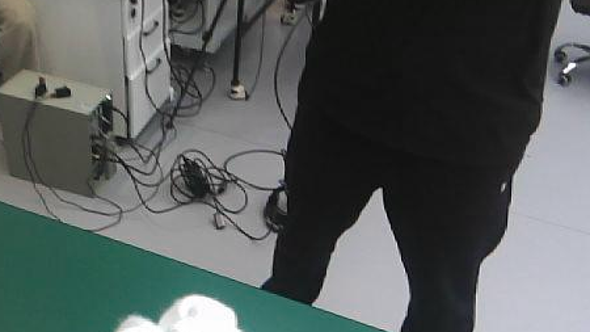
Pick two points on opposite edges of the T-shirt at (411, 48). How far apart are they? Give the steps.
True size ≈ 36.5 cm
Opposite edges: (316, 29), (544, 75)
Size in the image = √((544 - 316)² + (75 - 29)²) = 233 px
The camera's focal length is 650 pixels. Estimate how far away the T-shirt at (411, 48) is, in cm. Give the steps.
Distance from the camera = focal length · true size / size in the image = 650 · 36.5 / 233 = 101.8 cm
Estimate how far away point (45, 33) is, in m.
2.33
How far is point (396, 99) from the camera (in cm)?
102.9
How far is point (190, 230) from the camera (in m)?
2.28
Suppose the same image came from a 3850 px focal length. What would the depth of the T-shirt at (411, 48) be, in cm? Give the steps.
Distance from the camera = focal length · true size / size in the image = 3850 · 36.5 / 233 = 603.1 cm
